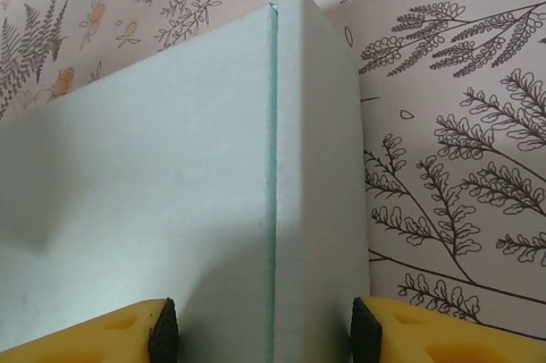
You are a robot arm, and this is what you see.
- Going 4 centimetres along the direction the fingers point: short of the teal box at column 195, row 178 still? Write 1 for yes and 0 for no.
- 0
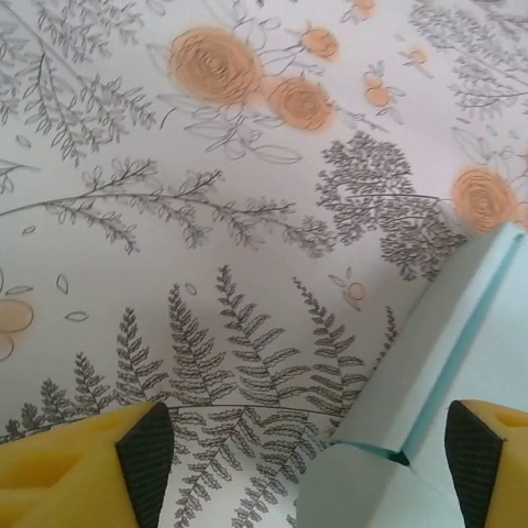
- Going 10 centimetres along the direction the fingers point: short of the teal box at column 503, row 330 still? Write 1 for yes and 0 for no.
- 0
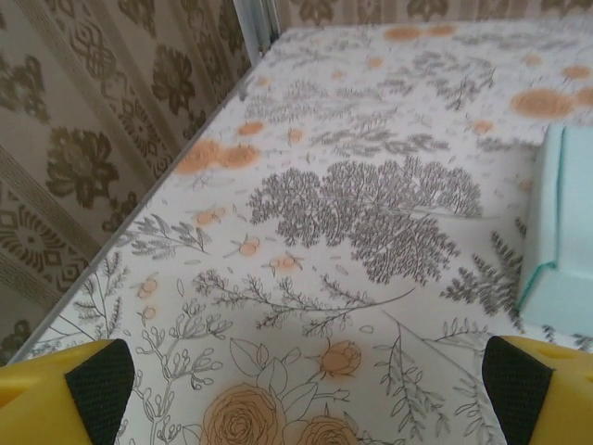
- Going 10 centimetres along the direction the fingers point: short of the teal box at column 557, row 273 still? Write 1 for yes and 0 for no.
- 0
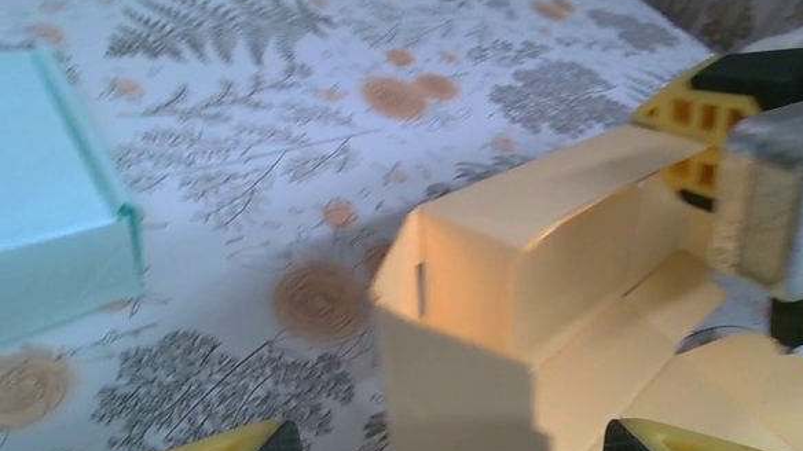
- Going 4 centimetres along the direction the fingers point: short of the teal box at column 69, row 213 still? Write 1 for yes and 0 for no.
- 1
